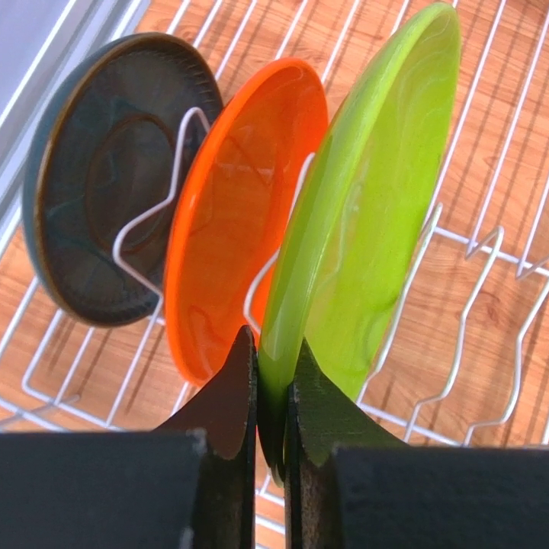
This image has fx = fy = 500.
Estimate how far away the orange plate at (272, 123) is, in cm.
19.0
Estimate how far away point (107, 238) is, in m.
0.225
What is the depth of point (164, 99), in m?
0.230
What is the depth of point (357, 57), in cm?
33.7
